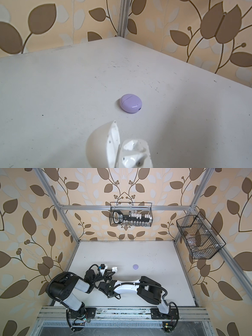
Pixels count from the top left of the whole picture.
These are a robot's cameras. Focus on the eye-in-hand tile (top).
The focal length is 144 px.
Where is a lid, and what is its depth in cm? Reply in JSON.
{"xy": [99, 147], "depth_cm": 8.1}
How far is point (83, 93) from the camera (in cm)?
33.7
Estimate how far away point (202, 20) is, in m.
0.64
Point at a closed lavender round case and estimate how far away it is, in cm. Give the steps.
Position in the image: (130, 103)
Edges: (119, 103), (141, 103)
Size in the image = 141 - 119 = 22 px
Physical size ≈ 5.0 cm
Distance = focal length × physical size / size in the image = 144 × 5.0 / 22 = 32.7 cm
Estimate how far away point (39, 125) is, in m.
0.24
